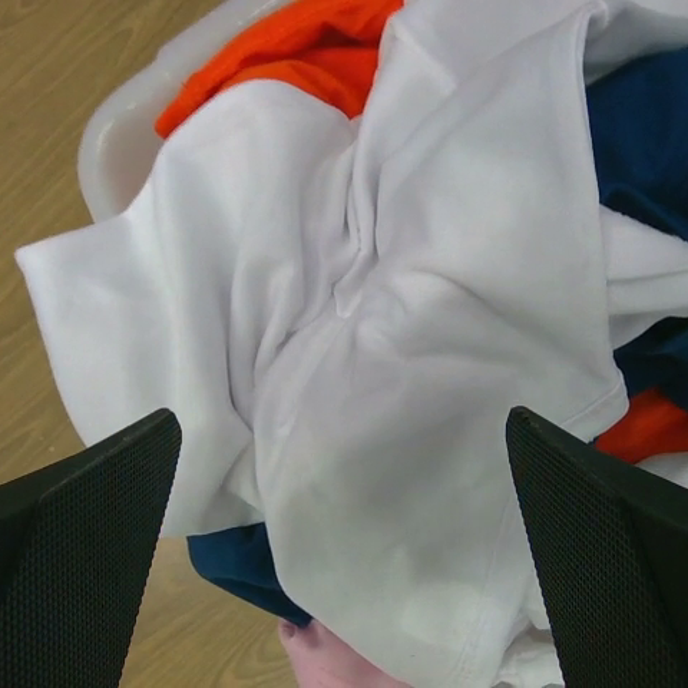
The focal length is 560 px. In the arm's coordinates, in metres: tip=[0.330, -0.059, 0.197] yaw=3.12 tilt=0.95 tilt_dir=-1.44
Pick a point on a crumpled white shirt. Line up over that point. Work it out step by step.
Crumpled white shirt: at (387, 360)
Where the gripper would land: (365, 414)
Gap right in the picture ≈ 0.008 m
Gap up in the picture ≈ 0.017 m
Picture right, in the arm's axes = (cos(yaw), sin(yaw)) = (cos(3.12), sin(3.12)) = (-1.000, 0.022)
Picture up, in the arm's axes = (-sin(yaw), cos(yaw)) = (-0.022, -1.000)
Move = gap right × picture right + gap up × picture up = 0.008 × (-1.000, 0.022) + 0.017 × (-0.022, -1.000) = (-0.008, -0.017) m
New position = tip + move = (0.330, -0.059) + (-0.008, -0.017) = (0.322, -0.076) m
Length of the move = √((-0.008)² + (-0.017)²) = 0.019 m
Lined up to begin with (within 0.02 m)? 0.019 < 0.02, so yes
